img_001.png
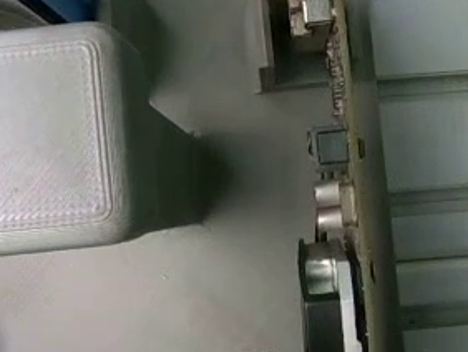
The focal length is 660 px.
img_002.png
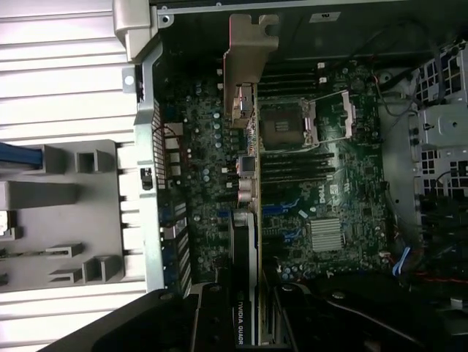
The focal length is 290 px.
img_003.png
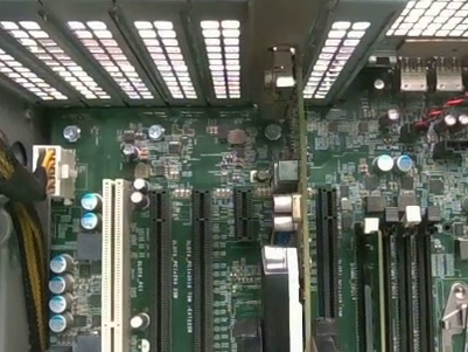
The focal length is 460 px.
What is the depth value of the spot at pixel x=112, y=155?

approximately 0.233 m

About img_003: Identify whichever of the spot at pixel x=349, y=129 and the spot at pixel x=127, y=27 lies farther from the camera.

the spot at pixel x=349, y=129

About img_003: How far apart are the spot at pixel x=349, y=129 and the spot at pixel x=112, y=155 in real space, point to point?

approximately 0.120 m

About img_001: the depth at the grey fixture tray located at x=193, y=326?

approximately 0.224 m

